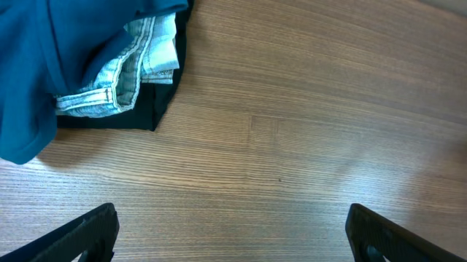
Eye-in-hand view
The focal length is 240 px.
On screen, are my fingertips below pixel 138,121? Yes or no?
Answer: Yes.
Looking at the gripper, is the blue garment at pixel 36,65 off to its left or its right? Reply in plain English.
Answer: The lateral correction needed for the blue garment at pixel 36,65 is to the left.
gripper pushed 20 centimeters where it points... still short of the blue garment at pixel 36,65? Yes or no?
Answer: no
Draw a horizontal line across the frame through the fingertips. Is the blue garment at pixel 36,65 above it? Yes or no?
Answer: Yes.
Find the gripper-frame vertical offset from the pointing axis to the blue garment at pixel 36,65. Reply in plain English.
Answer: The TCP, moving up or down in the gripper's frame to center on the blue garment at pixel 36,65, needs to go 4.3 centimeters up.
